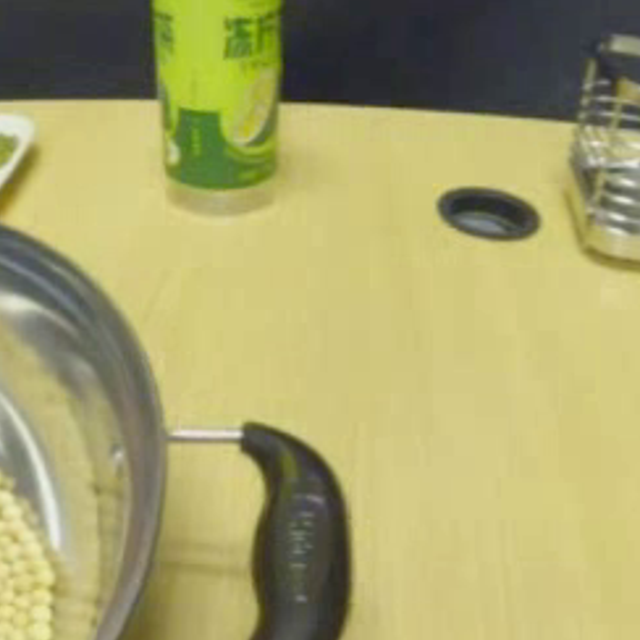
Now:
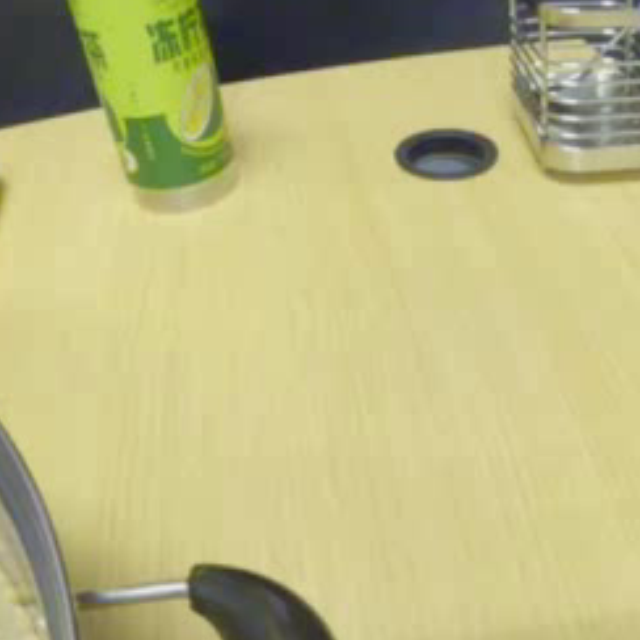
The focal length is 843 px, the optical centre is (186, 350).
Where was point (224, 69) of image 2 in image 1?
[286, 83]
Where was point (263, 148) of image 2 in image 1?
[306, 170]
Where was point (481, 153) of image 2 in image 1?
[522, 220]
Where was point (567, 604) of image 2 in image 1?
out of view
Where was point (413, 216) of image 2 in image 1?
[442, 266]
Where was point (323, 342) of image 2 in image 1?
[328, 368]
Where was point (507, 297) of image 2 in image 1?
[522, 359]
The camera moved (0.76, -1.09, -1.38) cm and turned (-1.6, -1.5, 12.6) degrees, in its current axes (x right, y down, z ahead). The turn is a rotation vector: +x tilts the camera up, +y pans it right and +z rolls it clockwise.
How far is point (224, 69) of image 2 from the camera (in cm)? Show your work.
Match in image 1: (286, 83)
Lens distortion: too large to triangulate
Depth: about 67.0 cm
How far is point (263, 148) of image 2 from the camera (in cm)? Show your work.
Match in image 1: (306, 170)
Lens distortion: too large to triangulate
Depth: about 48.7 cm
